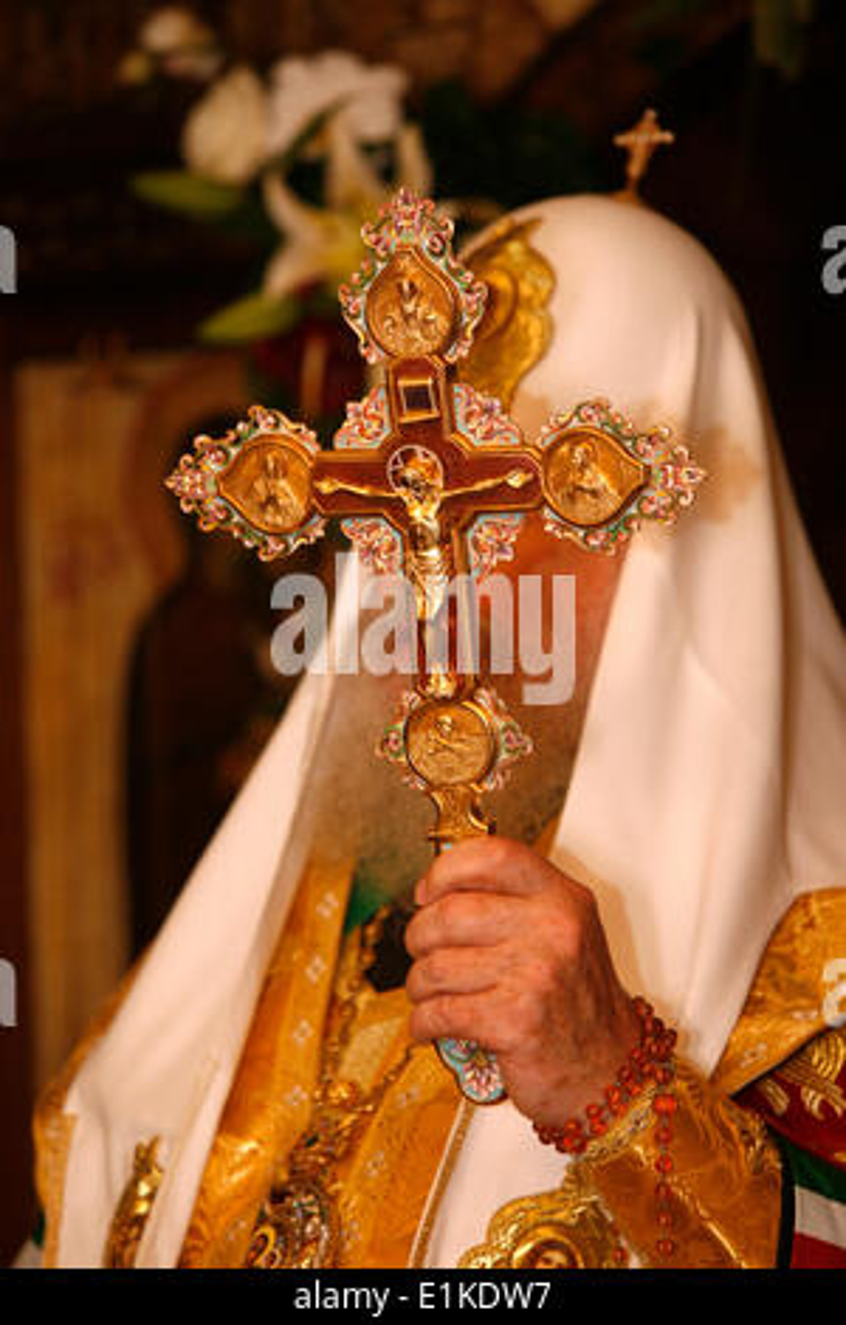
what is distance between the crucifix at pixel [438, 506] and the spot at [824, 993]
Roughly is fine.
31 centimetres.
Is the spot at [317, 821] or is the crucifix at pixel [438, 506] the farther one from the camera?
The spot at [317, 821].
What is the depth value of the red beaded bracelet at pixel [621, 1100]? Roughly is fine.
98 centimetres.
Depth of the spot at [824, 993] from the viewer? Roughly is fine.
110 centimetres.
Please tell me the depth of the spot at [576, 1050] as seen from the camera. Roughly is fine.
97 centimetres.
